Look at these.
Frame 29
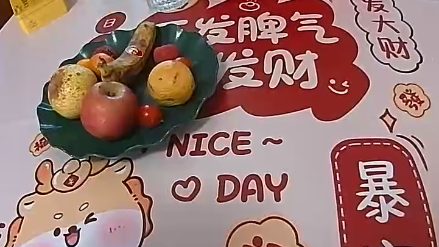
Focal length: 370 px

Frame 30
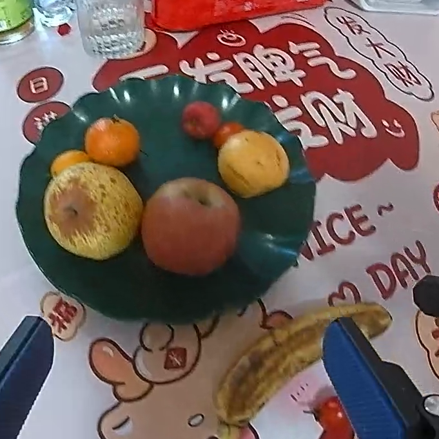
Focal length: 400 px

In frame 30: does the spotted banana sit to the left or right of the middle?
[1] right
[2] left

1

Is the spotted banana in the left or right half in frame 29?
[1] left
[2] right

1

